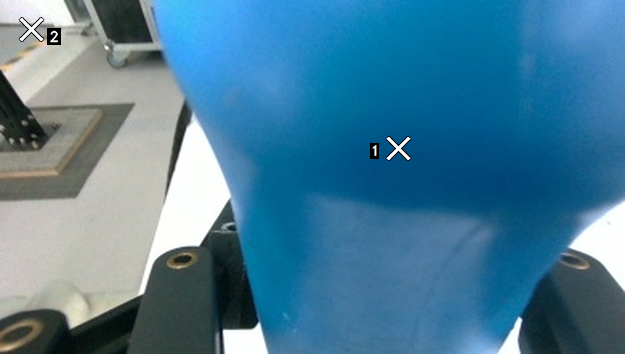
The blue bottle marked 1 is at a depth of 1.4 inches.
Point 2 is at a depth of 91.3 inches.
